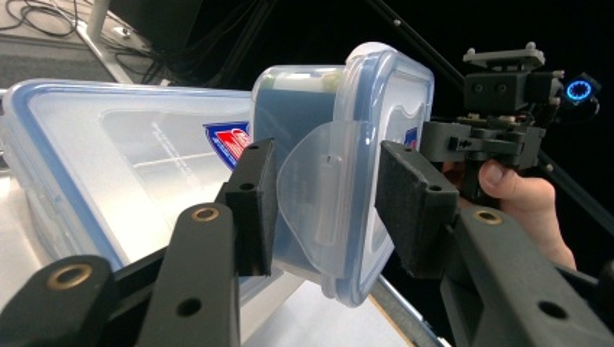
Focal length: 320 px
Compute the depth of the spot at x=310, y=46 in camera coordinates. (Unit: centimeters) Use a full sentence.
The distance from the camera to the spot at x=310, y=46 is 139.4 cm.
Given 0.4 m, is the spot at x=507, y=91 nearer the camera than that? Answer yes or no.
yes
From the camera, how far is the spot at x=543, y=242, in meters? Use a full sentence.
The distance between the lens and the spot at x=543, y=242 is 0.240 m.
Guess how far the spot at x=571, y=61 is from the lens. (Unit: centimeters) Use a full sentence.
The spot at x=571, y=61 is at a depth of 96.1 cm.
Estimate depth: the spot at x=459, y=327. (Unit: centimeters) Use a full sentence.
The distance from the camera to the spot at x=459, y=327 is 6.9 cm.
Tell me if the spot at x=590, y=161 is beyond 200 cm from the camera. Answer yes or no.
no
